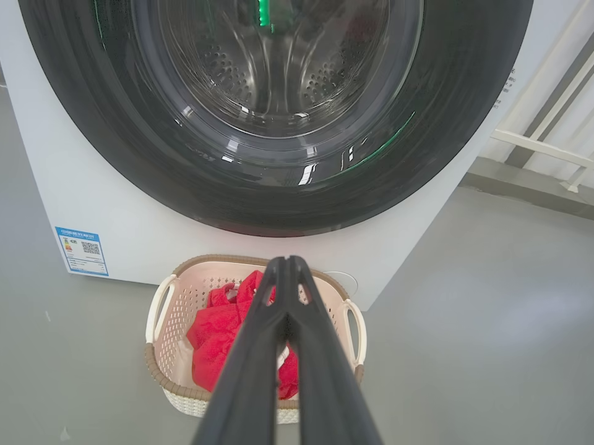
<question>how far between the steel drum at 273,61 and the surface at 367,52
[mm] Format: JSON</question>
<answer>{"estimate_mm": 119}</answer>
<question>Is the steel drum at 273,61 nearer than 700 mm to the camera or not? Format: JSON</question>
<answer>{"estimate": true}</answer>
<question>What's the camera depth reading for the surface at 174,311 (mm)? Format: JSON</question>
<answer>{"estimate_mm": 479}</answer>
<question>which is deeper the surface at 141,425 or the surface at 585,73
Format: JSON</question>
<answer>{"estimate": "surface at 585,73"}</answer>
